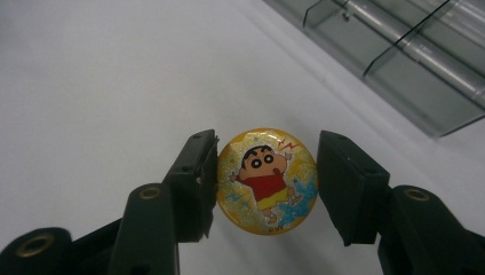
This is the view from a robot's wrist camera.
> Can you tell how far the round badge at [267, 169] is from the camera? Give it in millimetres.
87 mm
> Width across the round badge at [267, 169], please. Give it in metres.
0.035 m
